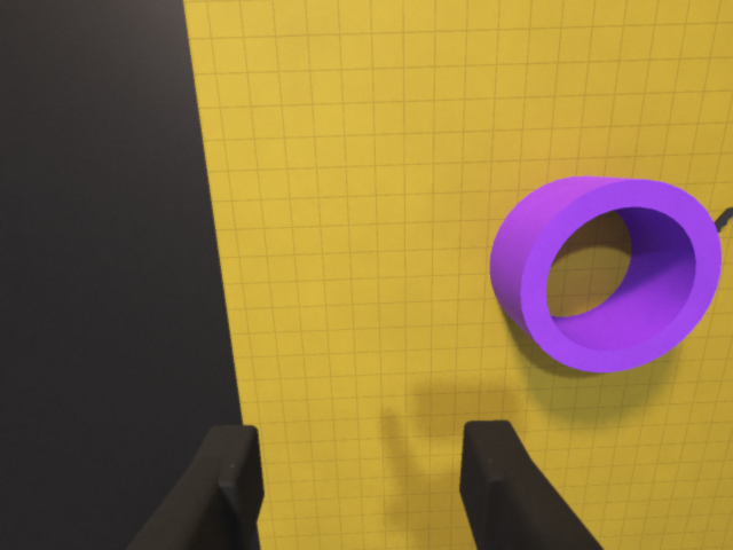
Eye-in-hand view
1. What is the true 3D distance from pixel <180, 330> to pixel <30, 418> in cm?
54.8 cm.
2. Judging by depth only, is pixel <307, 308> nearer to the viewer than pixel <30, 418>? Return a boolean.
True
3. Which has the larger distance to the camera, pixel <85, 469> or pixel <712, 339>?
Pixel <85, 469>.
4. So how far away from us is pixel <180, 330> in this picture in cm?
109.7 cm.
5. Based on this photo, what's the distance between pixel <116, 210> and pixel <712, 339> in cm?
115.9 cm.
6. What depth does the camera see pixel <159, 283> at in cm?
105.8 cm.
